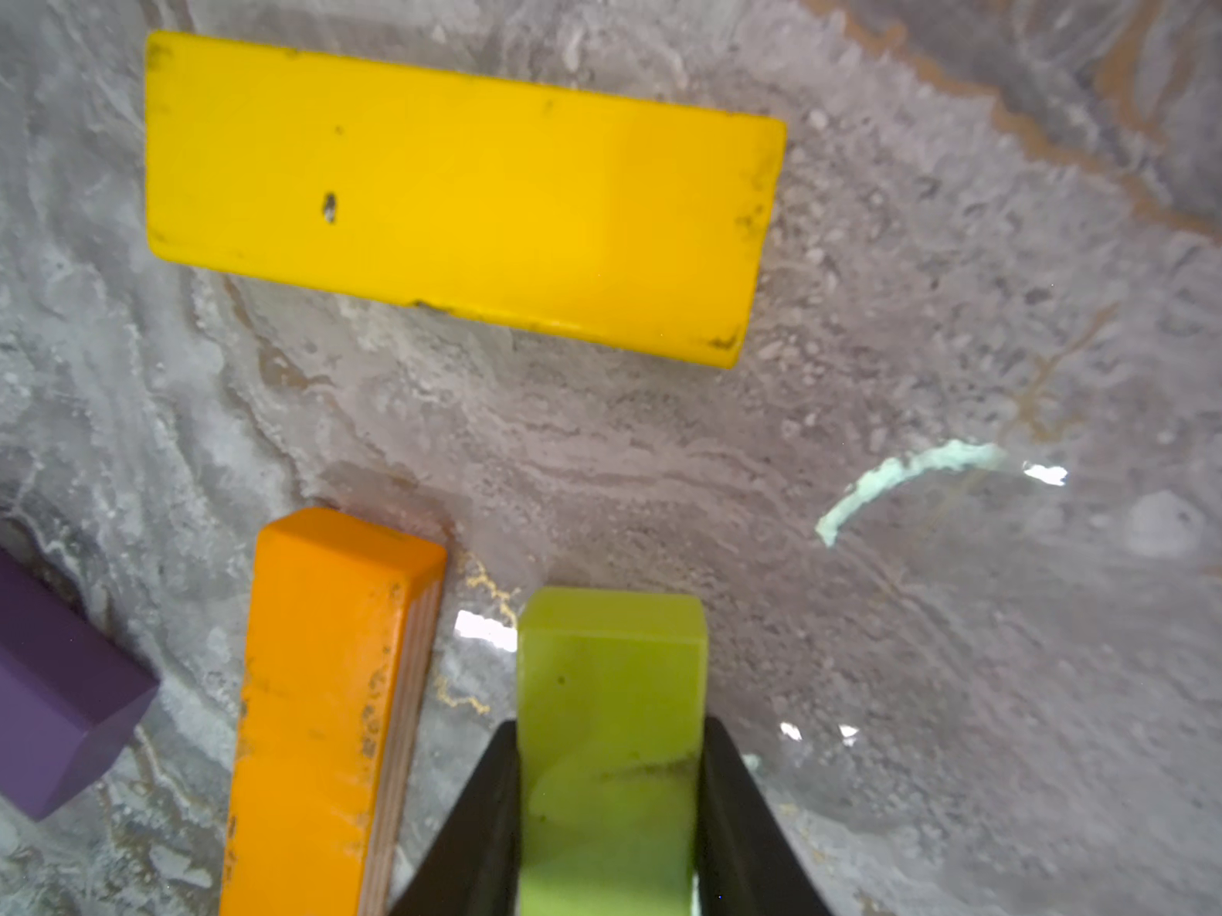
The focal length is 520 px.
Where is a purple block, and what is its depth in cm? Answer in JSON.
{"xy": [8, 677], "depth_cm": 9.9}
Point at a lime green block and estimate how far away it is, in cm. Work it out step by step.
Pixel: (610, 683)
Opposite edges: (520, 757), (699, 757)
Size in the image = 699 - 520 = 179 px
Physical size ≈ 2.9 cm
Distance = focal length × physical size / size in the image = 520 × 2.9 / 179 = 8.4 cm
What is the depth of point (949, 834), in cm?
9.5
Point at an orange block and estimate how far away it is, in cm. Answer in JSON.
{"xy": [347, 581], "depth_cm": 8.6}
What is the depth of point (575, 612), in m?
0.085
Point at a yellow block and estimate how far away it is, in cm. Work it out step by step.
Pixel: (553, 210)
Opposite edges: (147, 130), (761, 245)
Size in the image = √((761 - 147)² + (245 - 130)²) = 625 px
Physical size ≈ 9.0 cm
Distance = focal length × physical size / size in the image = 520 × 9.0 / 625 = 7.5 cm
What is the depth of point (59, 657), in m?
0.105
